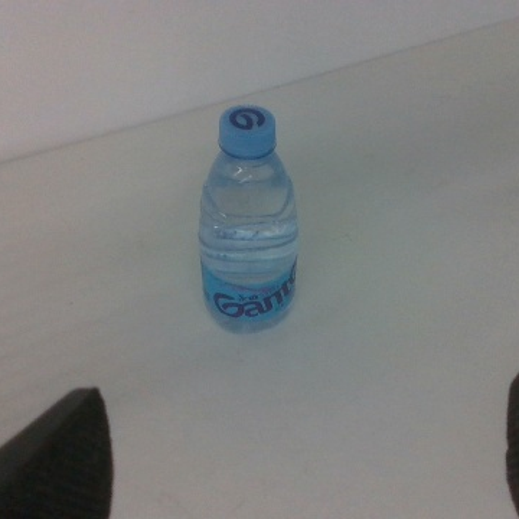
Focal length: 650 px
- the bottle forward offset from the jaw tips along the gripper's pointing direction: 271 mm
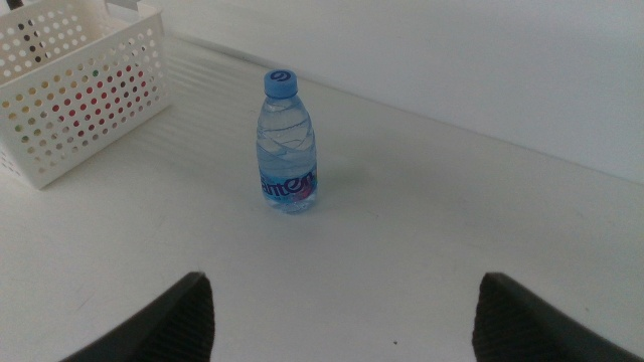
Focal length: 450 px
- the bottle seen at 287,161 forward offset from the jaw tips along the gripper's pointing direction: 347 mm
